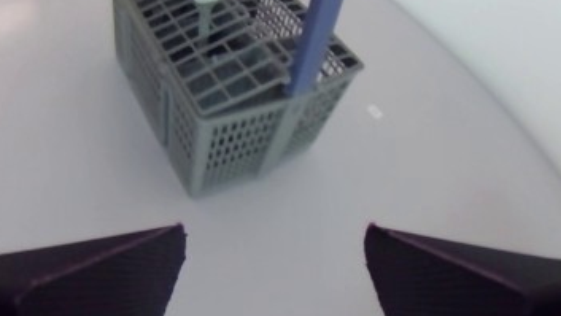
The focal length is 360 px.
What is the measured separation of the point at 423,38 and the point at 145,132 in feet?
1.608

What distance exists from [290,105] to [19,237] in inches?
9.86

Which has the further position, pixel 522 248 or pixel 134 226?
pixel 522 248

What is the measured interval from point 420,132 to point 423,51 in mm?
193

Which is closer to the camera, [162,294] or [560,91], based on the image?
[162,294]

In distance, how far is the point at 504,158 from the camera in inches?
18.17

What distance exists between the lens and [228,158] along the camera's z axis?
0.905 feet

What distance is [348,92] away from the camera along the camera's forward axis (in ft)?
1.442

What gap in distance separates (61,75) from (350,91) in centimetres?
34.7

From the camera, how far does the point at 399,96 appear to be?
466 millimetres

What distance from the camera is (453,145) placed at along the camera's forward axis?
0.443 meters

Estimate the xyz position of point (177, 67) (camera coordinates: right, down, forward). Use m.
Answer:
(-0.070, -0.061, 0.232)

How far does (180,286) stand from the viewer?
0.267 m

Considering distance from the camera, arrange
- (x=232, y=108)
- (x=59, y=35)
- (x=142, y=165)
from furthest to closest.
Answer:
(x=59, y=35)
(x=142, y=165)
(x=232, y=108)

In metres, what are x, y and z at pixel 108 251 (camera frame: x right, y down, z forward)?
(-0.036, 0.020, 0.069)

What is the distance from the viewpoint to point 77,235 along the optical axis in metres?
0.263

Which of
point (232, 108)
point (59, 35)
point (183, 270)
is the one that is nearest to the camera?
point (232, 108)

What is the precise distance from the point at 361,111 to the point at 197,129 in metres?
0.257

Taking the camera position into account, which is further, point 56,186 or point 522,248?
point 522,248

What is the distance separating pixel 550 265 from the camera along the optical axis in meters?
0.052

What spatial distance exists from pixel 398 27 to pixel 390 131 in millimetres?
249

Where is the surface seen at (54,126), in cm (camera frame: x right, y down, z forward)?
(-22.4, -2.9, 30.8)

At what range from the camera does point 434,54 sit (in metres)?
0.556
